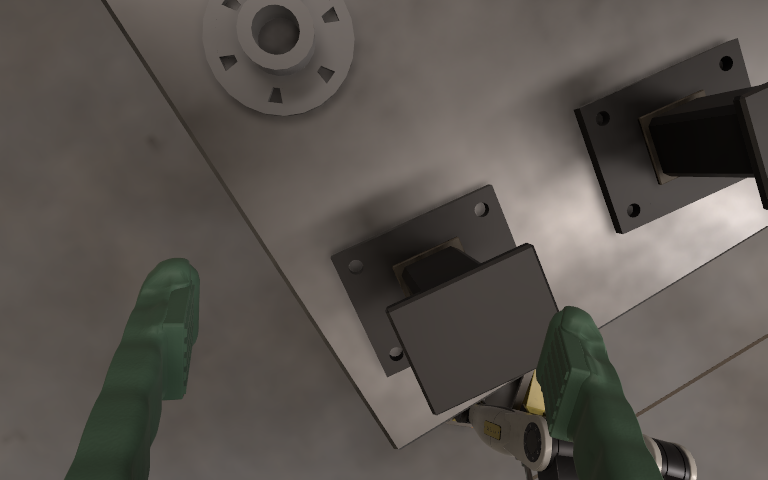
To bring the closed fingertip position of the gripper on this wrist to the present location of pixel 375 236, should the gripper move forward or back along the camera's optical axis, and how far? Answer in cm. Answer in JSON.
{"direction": "forward", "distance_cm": 20.1}

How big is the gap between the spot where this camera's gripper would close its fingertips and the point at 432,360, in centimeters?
10.1

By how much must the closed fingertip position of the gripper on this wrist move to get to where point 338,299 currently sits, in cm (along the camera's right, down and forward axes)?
(-3.4, 1.9, 21.0)

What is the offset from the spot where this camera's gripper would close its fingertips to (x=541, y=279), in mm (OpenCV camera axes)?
(91, -8, 88)

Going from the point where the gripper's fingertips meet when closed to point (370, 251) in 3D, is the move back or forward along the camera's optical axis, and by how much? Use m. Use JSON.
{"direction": "forward", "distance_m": 0.197}

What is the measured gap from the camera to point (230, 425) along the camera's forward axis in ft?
4.29

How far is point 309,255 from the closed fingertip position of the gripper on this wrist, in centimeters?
21.1

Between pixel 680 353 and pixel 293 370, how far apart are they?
114.5cm

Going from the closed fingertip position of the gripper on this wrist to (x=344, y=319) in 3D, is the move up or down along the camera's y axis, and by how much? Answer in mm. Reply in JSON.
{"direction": "down", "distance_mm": 35}

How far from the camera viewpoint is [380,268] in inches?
14.71

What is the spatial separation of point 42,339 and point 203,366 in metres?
0.41

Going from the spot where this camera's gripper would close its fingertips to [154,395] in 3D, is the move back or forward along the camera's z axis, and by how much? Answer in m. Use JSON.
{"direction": "back", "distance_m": 0.062}

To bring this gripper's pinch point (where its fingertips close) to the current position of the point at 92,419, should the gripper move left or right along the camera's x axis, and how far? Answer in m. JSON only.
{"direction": "left", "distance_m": 0.055}

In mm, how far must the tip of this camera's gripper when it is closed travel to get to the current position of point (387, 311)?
84

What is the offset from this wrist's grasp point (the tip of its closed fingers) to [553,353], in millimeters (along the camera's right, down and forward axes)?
(61, 9, -13)

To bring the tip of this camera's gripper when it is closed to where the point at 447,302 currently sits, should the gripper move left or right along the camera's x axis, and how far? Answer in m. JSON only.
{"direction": "right", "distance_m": 0.038}

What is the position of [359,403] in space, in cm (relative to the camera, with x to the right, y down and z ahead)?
(-6.9, 46.4, 133.5)

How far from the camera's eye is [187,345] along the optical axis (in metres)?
0.14

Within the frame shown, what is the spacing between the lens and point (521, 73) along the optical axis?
37.2 cm

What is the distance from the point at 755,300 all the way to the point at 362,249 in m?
1.55
